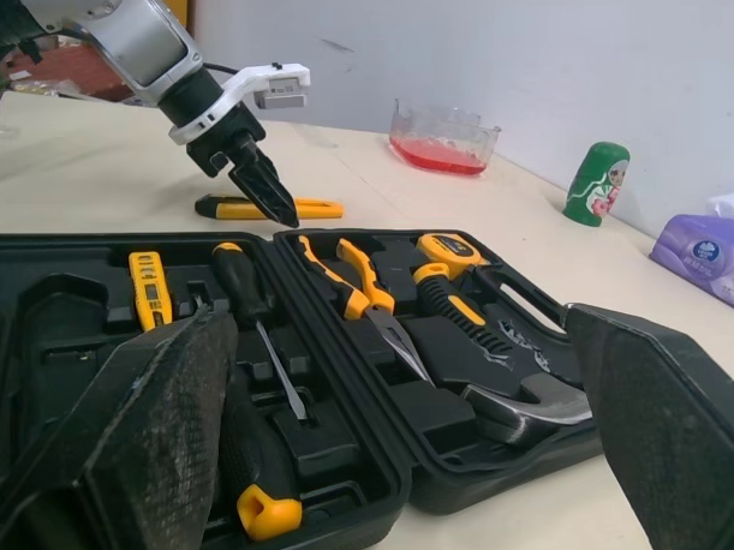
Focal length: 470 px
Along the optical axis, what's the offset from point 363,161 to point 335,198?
Approximately -165 mm
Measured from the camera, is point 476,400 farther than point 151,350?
Yes
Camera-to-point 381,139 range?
Approximately 826 mm
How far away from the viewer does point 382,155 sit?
Approximately 738 mm
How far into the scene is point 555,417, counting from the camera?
Approximately 243 mm
